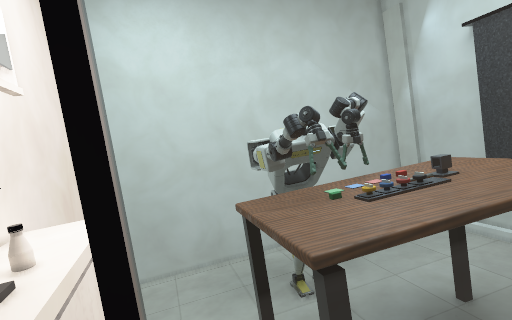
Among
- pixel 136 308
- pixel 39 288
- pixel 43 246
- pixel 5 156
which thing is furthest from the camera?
pixel 5 156

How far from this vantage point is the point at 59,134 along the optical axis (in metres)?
2.349

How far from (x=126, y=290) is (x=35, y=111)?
201.9 cm

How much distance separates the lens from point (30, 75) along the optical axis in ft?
6.468

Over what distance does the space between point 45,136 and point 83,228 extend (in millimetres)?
995

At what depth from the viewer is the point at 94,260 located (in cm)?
35.2

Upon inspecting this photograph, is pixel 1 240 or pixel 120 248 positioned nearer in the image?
pixel 120 248

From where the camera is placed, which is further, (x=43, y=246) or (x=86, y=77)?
(x=43, y=246)

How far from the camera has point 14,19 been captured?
1.877 meters

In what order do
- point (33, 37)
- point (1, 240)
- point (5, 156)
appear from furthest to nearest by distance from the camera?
point (33, 37) → point (5, 156) → point (1, 240)

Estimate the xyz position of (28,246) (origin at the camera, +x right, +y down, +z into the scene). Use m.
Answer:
(-0.662, 0.252, 0.943)

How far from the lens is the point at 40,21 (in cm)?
239.7

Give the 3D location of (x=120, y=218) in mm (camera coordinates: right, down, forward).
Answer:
(-151, 65, 361)

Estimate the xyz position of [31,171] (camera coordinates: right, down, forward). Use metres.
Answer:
(-1.190, 0.061, 1.716)

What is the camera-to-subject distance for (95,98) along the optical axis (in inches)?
13.68

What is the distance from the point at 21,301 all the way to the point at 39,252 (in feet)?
1.461

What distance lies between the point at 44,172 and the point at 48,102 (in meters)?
0.600

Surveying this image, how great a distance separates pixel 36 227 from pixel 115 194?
5.376ft

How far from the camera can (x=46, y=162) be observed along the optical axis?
1.970m

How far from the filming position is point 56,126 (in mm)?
2312

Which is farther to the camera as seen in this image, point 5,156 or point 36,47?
point 36,47

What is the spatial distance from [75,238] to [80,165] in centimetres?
104.0

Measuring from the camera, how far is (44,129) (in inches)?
80.48
